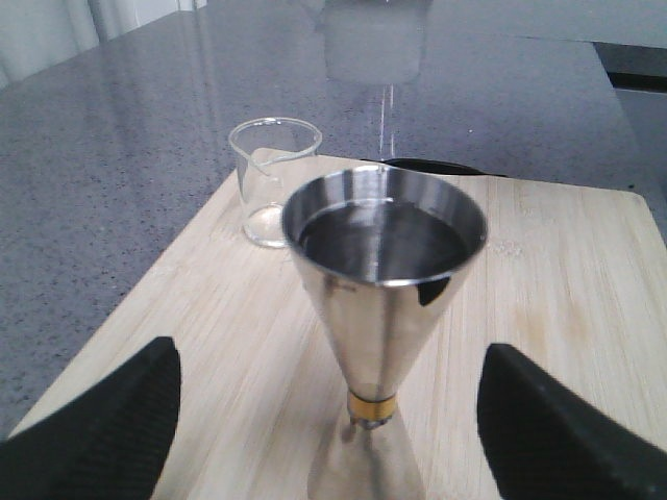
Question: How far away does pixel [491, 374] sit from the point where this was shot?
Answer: 4 inches.

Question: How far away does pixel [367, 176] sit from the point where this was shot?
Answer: 6 inches.

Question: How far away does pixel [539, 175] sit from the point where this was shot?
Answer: 16 inches.

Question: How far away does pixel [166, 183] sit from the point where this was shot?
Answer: 15 inches.

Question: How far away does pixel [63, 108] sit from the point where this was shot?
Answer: 20 inches.

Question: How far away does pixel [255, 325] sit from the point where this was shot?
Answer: 10 inches.

